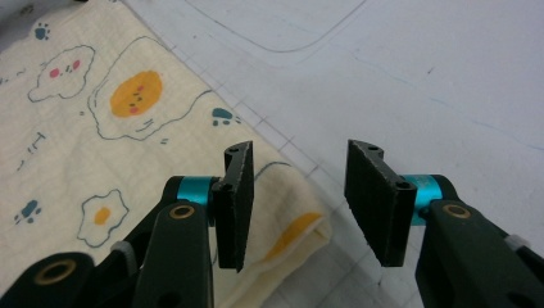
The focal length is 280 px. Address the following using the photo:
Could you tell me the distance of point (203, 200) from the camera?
7.3 centimetres

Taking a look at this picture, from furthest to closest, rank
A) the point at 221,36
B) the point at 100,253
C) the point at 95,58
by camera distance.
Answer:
the point at 95,58 > the point at 221,36 > the point at 100,253

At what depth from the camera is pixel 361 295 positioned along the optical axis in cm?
9.9

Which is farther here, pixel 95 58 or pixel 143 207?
pixel 95 58

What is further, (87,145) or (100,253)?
(87,145)

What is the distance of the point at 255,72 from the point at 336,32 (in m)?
0.052

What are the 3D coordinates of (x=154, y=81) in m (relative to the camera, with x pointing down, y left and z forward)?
(-0.046, 0.075, 0.179)

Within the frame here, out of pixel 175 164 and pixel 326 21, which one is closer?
pixel 175 164

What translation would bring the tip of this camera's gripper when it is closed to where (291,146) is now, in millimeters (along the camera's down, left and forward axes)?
(-10, -1, 21)

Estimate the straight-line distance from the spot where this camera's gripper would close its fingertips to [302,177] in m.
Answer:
0.005

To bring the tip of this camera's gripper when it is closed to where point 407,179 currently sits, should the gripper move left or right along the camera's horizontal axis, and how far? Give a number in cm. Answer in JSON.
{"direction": "right", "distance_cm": 2.8}

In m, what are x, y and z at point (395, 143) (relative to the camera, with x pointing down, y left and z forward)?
(-0.005, -0.054, 0.121)

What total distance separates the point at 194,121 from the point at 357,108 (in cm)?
8.6

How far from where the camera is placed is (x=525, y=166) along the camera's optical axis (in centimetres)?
10.4

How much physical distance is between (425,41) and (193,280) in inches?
6.02

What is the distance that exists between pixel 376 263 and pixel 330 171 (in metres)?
0.041

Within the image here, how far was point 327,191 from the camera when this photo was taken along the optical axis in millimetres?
119

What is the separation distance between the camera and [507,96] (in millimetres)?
118

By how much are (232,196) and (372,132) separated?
83 mm

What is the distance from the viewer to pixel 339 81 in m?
0.143

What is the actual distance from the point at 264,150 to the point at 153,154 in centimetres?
6.5

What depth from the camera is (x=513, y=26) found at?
0.433 ft

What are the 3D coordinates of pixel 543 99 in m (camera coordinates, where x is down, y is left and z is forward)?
(-0.022, -0.111, 0.113)

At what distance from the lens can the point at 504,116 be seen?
0.114 metres

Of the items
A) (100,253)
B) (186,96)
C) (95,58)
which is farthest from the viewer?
(95,58)

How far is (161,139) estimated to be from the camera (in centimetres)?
15.6

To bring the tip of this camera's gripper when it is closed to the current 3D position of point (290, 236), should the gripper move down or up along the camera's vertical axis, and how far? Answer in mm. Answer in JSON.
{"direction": "down", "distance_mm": 23}
